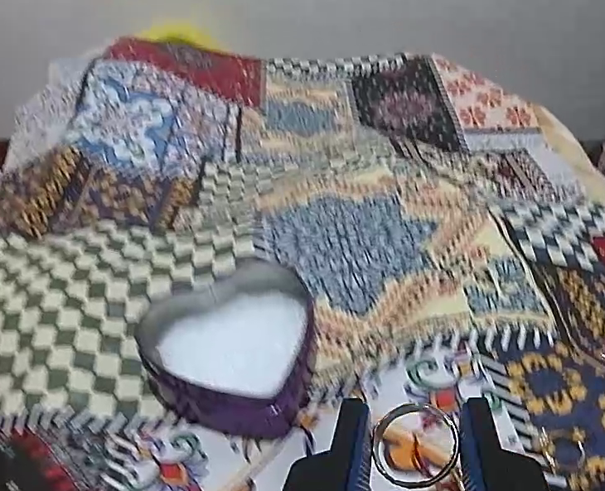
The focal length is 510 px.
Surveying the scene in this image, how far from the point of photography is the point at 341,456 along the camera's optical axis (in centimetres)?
9.8

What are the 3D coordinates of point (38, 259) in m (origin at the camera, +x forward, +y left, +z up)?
(0.344, 0.199, -0.006)

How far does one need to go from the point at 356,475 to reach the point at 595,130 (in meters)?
2.07

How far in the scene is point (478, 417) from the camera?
0.10 meters

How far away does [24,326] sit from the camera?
11.52 inches

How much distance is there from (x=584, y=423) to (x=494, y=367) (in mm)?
56

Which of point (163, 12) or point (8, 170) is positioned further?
point (163, 12)

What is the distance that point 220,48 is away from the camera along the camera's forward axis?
1398mm

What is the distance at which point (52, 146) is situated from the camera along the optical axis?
515mm

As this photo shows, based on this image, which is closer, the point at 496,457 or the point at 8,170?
the point at 496,457

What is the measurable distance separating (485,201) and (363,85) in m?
0.47

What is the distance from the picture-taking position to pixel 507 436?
0.670 ft

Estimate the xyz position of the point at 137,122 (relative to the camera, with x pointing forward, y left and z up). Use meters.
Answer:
(0.565, 0.197, 0.144)

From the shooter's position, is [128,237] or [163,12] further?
[163,12]

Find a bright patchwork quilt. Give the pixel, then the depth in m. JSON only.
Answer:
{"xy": [582, 431], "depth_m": 0.201}

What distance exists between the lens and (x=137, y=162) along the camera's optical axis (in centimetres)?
52.7

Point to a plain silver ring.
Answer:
[416, 442]

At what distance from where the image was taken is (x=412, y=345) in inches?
10.18

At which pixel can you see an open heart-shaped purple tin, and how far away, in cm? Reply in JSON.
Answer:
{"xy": [229, 346], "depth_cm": 27.0}

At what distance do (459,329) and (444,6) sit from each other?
1.43 metres
